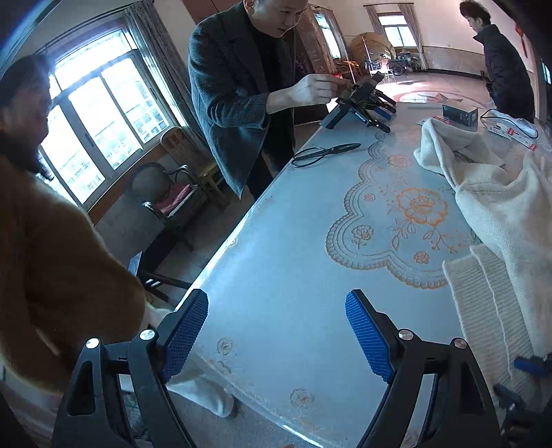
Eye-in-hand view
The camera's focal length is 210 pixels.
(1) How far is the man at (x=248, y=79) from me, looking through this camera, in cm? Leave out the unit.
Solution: 55.1
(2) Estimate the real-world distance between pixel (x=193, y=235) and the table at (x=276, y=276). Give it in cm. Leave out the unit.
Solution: 186.7
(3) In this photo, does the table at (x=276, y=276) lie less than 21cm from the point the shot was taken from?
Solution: Nope.
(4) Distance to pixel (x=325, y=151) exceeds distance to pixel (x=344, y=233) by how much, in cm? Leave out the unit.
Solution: 19.0
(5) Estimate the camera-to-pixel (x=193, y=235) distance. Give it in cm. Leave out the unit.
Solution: 200.2
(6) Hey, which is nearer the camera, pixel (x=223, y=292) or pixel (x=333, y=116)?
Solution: pixel (x=223, y=292)
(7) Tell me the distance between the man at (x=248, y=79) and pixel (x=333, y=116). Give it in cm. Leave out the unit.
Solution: 29.8
